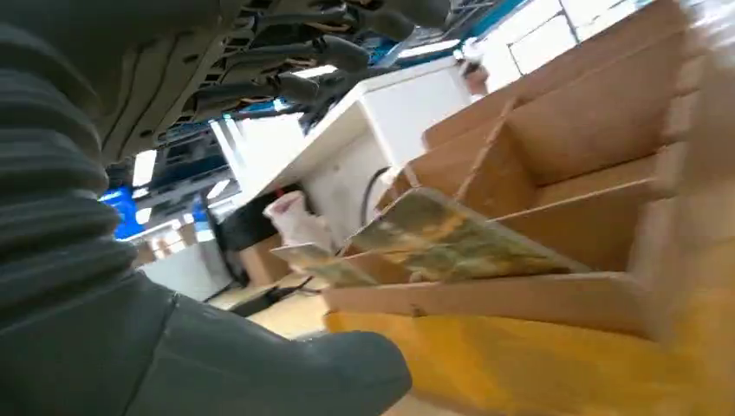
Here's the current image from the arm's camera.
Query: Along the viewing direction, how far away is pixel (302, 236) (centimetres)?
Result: I'd estimate 88.3 centimeters.
